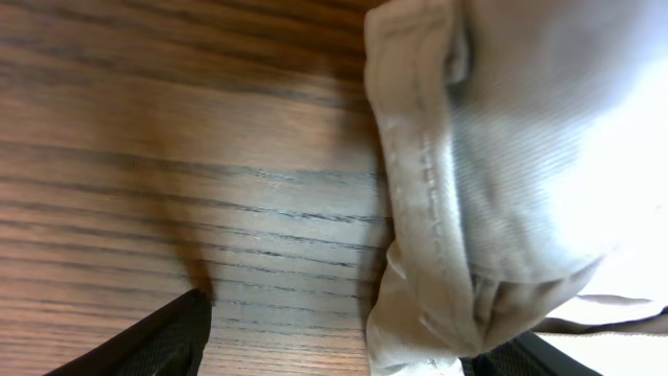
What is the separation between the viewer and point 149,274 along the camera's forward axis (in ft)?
0.295

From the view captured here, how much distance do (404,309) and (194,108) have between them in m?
0.069

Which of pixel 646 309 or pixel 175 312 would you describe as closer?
pixel 175 312

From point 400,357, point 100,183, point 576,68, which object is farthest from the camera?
point 400,357

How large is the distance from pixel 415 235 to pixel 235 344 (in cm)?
7.5

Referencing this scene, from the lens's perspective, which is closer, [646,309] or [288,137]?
[288,137]

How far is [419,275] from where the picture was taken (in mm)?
74

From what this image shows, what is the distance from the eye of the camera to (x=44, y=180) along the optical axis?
72 millimetres

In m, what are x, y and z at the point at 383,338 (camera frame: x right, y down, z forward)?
(0.014, 0.043, 0.097)

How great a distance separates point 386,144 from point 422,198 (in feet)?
0.042

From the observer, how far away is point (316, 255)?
87mm

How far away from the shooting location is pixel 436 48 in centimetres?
5.4

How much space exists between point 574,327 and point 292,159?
107 mm

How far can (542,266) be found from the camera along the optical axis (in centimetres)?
6.6

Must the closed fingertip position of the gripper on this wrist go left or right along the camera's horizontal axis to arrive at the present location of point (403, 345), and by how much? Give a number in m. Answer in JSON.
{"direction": "right", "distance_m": 0.019}

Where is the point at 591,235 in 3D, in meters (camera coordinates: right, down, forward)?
(0.050, 0.009, 0.066)

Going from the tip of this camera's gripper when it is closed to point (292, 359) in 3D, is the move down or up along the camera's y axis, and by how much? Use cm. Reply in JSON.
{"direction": "down", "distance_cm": 2.5}

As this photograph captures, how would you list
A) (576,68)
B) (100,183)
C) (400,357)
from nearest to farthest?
(576,68) → (100,183) → (400,357)

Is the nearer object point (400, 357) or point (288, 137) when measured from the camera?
point (288, 137)

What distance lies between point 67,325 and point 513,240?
125 mm

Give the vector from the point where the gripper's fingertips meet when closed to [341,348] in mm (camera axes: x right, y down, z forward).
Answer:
(3, 19, 17)

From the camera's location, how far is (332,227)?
0.081 meters

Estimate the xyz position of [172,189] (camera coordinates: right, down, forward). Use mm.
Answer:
(-36, 0, 74)

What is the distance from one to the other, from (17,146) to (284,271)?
63 millimetres

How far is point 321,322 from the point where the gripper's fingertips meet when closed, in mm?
12

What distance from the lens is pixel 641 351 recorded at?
11.4cm

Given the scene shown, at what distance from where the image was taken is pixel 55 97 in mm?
62
